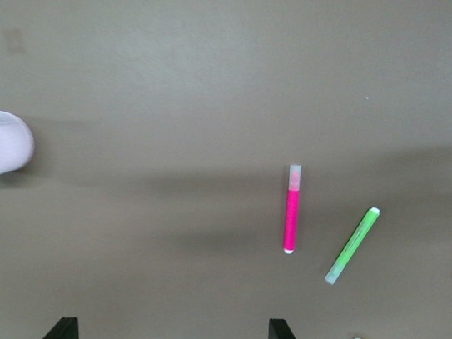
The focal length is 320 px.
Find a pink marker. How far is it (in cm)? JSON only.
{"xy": [293, 196], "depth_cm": 45.7}
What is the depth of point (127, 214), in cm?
46.9
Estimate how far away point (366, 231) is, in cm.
46.6
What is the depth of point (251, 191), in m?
0.462
